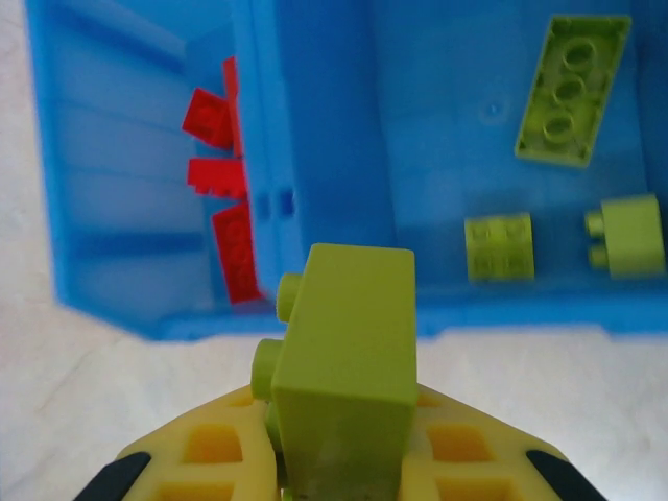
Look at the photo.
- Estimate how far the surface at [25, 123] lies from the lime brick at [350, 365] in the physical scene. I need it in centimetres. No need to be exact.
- About 52 cm apart.
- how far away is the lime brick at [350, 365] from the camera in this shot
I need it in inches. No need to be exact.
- That's 2 in.
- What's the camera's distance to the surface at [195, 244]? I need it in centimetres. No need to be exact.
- 31 cm.
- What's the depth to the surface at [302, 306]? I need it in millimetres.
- Maybe 66 mm.
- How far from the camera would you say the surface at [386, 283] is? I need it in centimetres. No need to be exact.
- Roughly 7 cm.
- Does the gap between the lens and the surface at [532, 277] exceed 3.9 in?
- Yes
